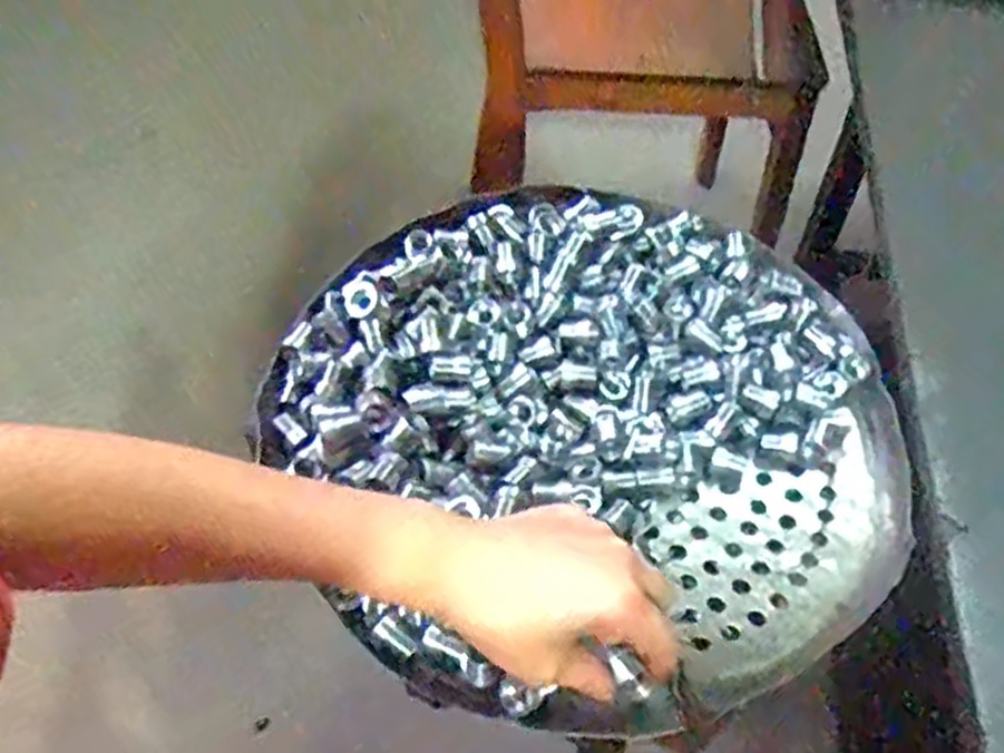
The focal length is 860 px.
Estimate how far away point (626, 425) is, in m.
0.509
